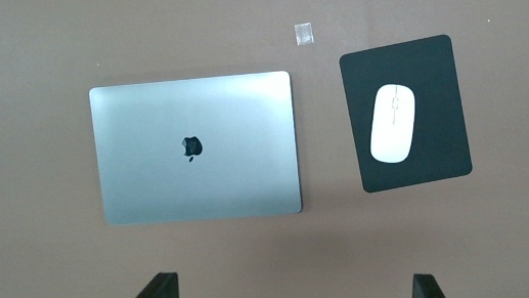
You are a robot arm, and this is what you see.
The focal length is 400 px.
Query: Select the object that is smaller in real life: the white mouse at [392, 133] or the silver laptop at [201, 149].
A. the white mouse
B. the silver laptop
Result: A
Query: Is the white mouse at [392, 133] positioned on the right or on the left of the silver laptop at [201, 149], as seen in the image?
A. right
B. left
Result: A
